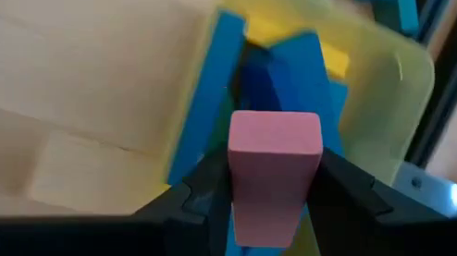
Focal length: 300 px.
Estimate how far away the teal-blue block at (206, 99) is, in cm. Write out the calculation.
Physical size ≈ 1.5 cm
Edge pixels: (193, 96), (220, 104)
Size in pixels = √((220 - 193)² + (104 - 96)²) = 28 px
Depth = focal length × physical size / size in pixels = 300 × 1.5 / 28 = 16.1 cm
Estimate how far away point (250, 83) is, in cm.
17.0
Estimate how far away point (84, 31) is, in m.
0.169
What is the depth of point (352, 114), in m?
0.209
